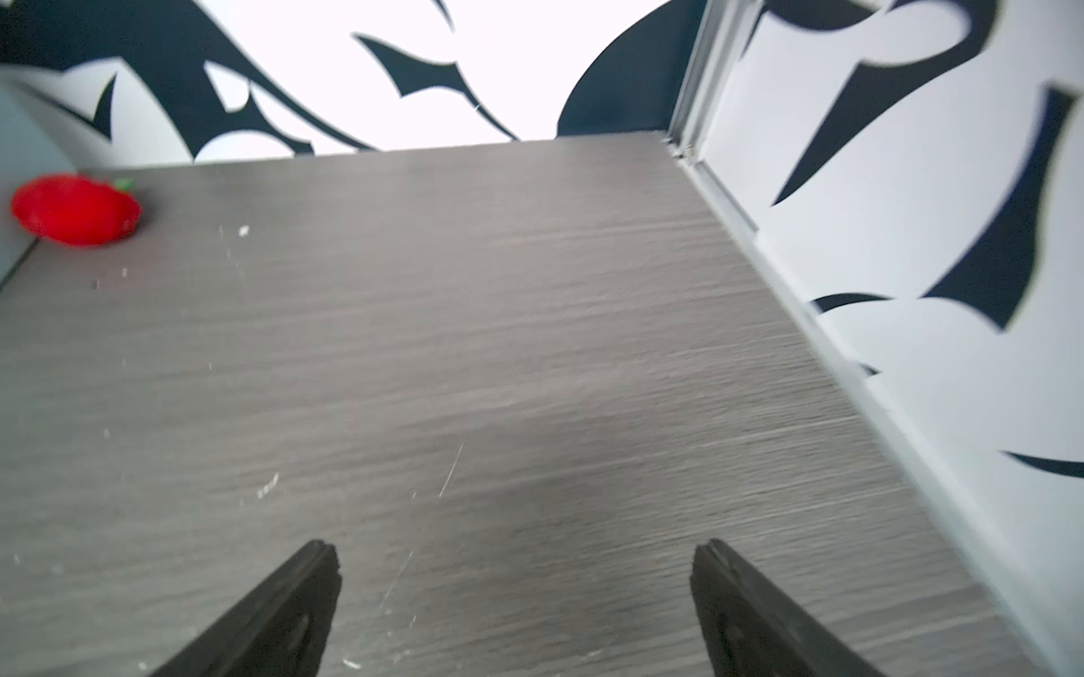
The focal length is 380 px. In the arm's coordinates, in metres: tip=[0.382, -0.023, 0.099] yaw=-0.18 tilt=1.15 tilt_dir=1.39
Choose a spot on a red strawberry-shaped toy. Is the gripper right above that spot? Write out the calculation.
Red strawberry-shaped toy: at (77, 207)
Where the gripper would land: (532, 607)
Error right in the image ~ -0.334 m
Error up in the image ~ 0.225 m
Image right, in the arm's axes = (cos(yaw), sin(yaw)) = (cos(-0.18), sin(-0.18)) = (0.984, -0.179)
Image up, in the arm's axes = (-sin(yaw), cos(yaw)) = (0.179, 0.984)
Move = error right * image right + error up * image up = -0.334 * (0.984, -0.179) + 0.225 * (0.179, 0.984) = (-0.288, 0.281) m
New position = tip + move = (0.382, -0.023) + (-0.288, 0.281) = (0.094, 0.258) m
Distance to move = sqrt((-0.288)**2 + 0.281**2) = 0.402 m
Lined up (within 0.02 m)? 0.402 >= 0.02, so no
